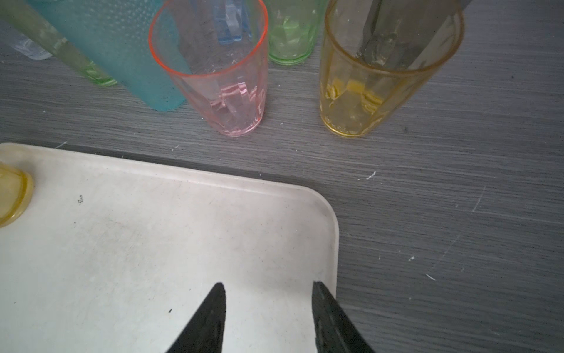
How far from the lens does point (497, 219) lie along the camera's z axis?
0.551ft

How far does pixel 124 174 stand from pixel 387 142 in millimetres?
273

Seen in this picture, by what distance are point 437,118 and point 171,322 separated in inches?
11.97

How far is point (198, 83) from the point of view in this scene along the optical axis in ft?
0.428

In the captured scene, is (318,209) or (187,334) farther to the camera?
(318,209)

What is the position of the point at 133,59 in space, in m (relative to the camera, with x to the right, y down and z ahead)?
(-0.115, -0.090, 0.161)

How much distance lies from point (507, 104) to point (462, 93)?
41 mm

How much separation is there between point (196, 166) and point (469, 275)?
25.7cm

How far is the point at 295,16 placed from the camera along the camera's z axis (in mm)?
179

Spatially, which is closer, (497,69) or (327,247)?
(327,247)

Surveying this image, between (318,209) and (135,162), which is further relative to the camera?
(135,162)

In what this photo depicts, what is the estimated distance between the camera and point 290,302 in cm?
16.1

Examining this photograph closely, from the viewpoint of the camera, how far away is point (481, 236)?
0.542 ft

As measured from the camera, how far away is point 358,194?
0.184 metres

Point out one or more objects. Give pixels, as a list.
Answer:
- pink glass [218, 76]
- short amber glass [379, 70]

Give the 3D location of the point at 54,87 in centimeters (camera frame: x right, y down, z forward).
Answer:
(-28.5, -10.9, 25.5)

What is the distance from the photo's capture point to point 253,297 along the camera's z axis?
0.537ft

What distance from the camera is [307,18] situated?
0.603 feet
